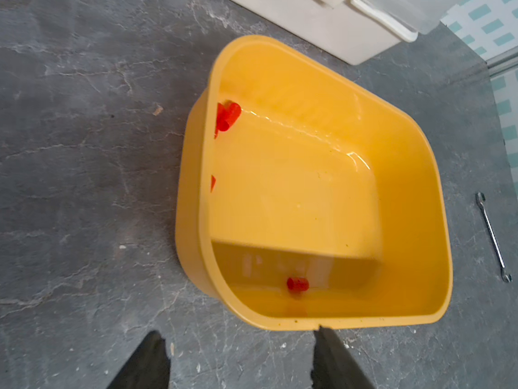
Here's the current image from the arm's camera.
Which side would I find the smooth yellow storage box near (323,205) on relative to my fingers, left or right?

Right

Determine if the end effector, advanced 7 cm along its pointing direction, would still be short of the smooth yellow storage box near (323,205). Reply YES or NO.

YES

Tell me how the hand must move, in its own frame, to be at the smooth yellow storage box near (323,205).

Right by 8.2 cm, down by 6.1 cm, forward by 17.6 cm

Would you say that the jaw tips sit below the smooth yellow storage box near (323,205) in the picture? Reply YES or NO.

YES

